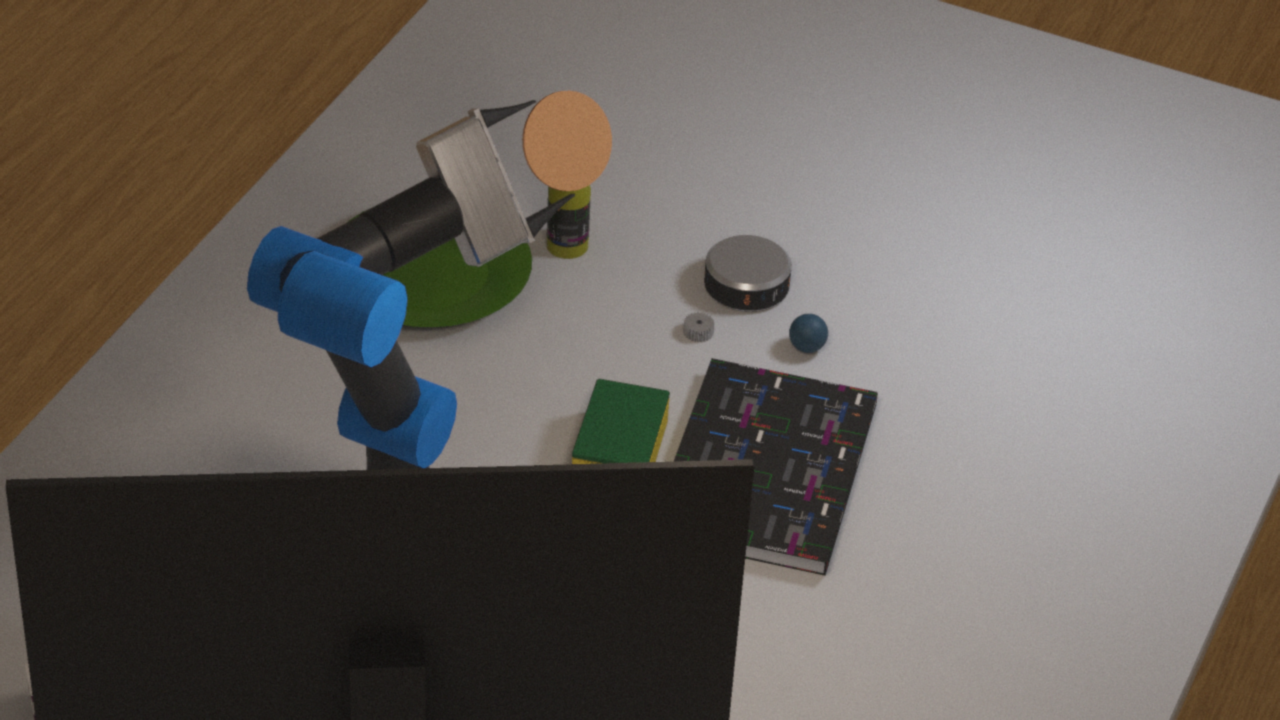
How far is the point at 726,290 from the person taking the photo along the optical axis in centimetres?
291.0

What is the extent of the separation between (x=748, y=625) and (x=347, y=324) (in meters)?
0.492

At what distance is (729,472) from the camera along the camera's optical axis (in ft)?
6.911

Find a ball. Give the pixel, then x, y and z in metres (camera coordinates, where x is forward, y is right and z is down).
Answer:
(808, 333), at (2.857, 0.162, -0.025)

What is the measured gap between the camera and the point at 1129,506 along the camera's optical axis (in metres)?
2.742

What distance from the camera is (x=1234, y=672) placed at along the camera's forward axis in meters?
3.850

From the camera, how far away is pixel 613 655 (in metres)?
2.221

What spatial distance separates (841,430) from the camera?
2.776 metres

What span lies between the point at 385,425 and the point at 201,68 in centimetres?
233.0

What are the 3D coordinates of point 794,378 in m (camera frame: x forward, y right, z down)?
(2.828, 0.147, 0.018)

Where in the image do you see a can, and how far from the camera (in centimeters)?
(747, 273), 291.5 centimeters

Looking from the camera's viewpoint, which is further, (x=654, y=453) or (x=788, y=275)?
(x=788, y=275)

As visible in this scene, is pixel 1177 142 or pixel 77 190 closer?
pixel 1177 142

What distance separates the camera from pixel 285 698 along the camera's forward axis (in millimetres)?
2220

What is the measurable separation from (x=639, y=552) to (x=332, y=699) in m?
0.267

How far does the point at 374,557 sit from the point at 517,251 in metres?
0.865

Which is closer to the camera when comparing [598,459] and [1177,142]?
[598,459]

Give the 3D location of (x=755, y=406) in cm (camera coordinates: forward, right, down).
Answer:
(279.6, 10.8, 4.4)

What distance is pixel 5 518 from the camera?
266.2 centimetres
